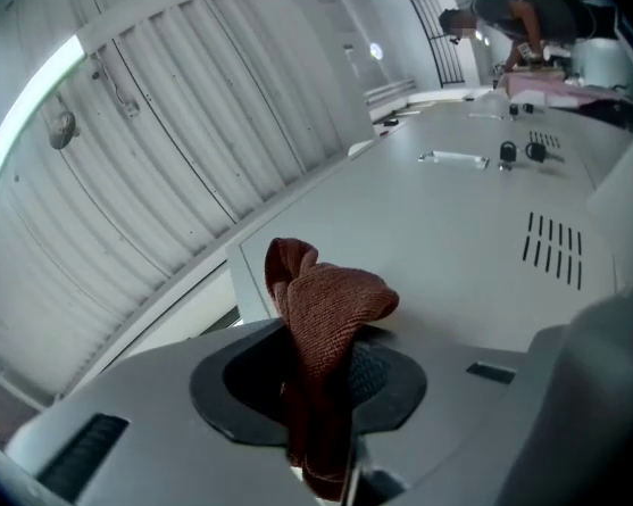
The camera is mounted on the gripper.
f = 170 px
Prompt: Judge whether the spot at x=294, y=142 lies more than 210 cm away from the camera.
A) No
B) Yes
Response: A)

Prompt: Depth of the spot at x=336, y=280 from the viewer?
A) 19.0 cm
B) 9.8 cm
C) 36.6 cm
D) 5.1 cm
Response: B)

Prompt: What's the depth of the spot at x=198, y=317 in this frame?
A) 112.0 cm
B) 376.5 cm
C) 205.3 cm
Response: A)

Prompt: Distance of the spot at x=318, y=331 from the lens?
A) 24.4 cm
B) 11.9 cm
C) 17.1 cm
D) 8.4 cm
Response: D)

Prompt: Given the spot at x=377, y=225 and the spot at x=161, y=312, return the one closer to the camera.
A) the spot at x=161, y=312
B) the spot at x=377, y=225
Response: B)

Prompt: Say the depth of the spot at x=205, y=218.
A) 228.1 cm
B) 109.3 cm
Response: B)

